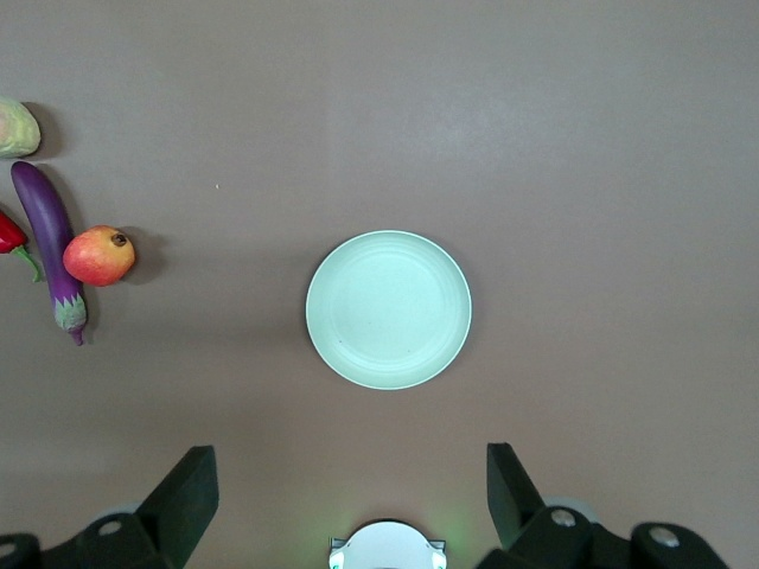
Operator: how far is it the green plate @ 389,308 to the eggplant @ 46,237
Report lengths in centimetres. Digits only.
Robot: 45.4
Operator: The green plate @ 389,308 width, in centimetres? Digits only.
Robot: 22.5
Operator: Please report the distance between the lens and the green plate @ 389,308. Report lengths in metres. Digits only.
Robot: 0.638
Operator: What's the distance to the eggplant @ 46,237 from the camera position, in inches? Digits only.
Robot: 23.0
